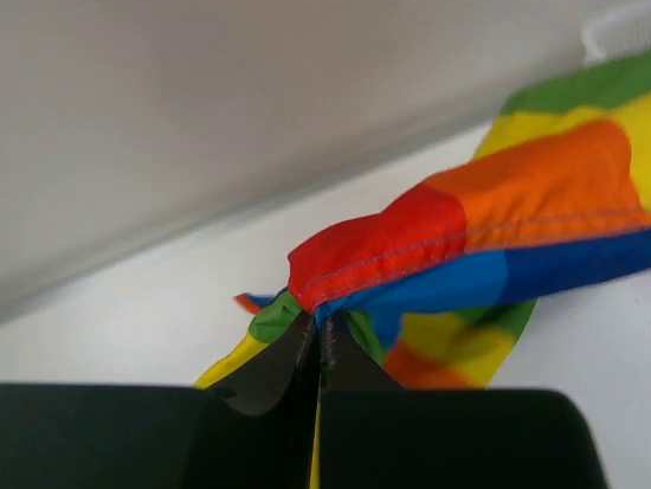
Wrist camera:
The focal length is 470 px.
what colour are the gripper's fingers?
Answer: black
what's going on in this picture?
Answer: a dark gripper is pinching a rainbow-coloured piece of cloth in front of a plain pale background.
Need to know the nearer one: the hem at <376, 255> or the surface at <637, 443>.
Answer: The hem at <376, 255>
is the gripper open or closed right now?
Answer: closed
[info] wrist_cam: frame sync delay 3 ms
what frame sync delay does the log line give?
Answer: 3 ms
